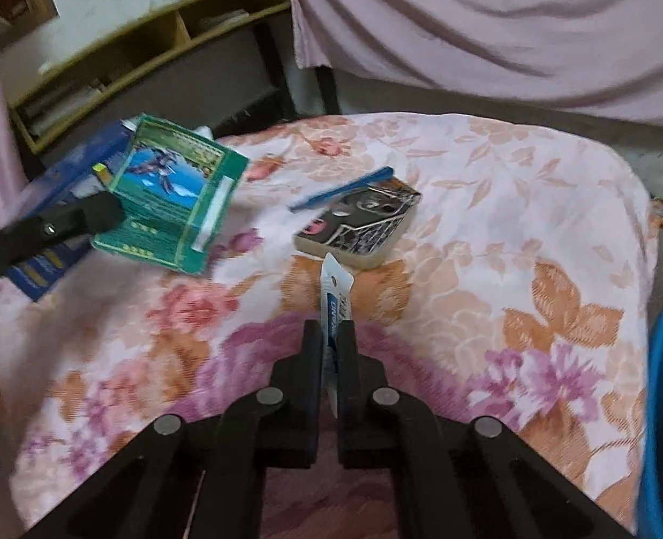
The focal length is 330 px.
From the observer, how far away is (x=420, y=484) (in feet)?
0.170

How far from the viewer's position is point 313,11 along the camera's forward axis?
863mm

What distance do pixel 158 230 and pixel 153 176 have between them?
0.096 feet

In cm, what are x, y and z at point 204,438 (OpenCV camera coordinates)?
(-3.1, 4.2, 6.9)

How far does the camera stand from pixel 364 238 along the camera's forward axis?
0.182 m

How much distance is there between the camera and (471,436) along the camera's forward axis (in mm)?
66

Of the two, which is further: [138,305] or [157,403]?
[138,305]

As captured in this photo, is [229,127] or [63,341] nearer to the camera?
[63,341]

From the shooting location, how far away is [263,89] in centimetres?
135.6

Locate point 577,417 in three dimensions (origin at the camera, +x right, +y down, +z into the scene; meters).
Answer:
(0.101, 0.063, 0.097)

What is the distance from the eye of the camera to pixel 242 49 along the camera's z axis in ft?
3.848

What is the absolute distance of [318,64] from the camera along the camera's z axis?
106.5 centimetres

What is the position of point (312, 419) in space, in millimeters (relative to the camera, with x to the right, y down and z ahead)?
(-5, 37, 75)

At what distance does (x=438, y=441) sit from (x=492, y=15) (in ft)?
3.275

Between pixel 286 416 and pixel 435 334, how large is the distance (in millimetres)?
90

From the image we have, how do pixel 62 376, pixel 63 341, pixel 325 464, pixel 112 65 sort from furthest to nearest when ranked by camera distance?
1. pixel 112 65
2. pixel 63 341
3. pixel 62 376
4. pixel 325 464

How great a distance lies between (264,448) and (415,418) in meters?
0.036

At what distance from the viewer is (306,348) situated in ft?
0.333

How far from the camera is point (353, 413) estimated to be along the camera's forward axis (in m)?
0.077

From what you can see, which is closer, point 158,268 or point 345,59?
point 158,268

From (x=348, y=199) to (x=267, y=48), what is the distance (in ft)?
4.678

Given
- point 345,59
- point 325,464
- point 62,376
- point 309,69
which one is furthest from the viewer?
point 309,69

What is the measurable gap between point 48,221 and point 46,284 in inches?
7.79
